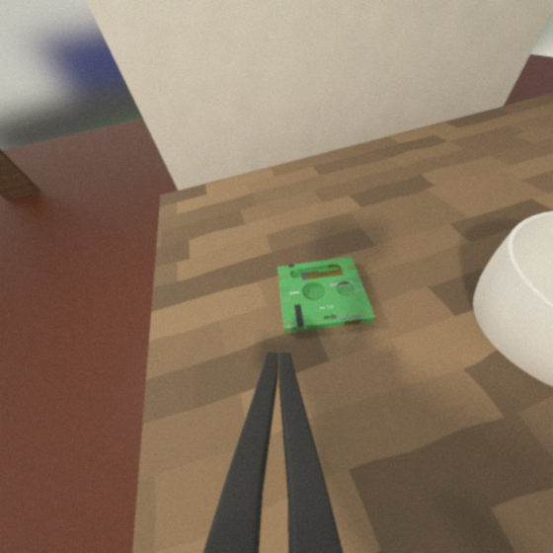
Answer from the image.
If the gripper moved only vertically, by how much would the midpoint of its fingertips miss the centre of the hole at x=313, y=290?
0.09 meters

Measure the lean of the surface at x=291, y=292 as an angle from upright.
90°

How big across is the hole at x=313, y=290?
0.02 meters

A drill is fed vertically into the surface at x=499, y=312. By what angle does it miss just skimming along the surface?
6°

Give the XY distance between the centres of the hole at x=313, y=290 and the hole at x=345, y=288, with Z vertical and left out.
0.03 meters

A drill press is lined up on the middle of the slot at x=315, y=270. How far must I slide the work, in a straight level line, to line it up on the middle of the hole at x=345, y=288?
0.04 meters

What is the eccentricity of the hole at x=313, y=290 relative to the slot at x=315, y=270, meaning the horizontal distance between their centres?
0.03 meters

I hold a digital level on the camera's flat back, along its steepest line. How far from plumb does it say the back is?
50°

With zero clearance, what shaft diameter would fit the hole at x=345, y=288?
0.02 meters

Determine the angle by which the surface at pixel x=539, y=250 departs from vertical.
8°

